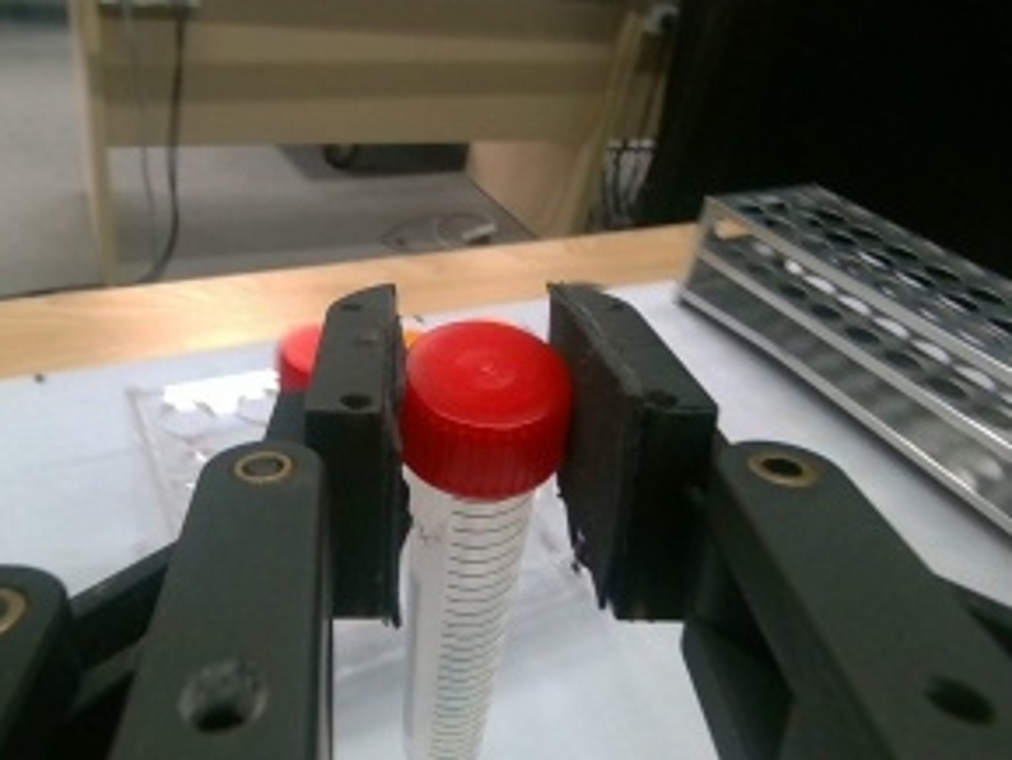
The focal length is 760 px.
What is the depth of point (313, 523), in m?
0.07
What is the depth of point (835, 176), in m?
1.25
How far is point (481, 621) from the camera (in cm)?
12.0
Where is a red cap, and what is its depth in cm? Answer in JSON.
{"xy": [484, 408], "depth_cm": 9.4}
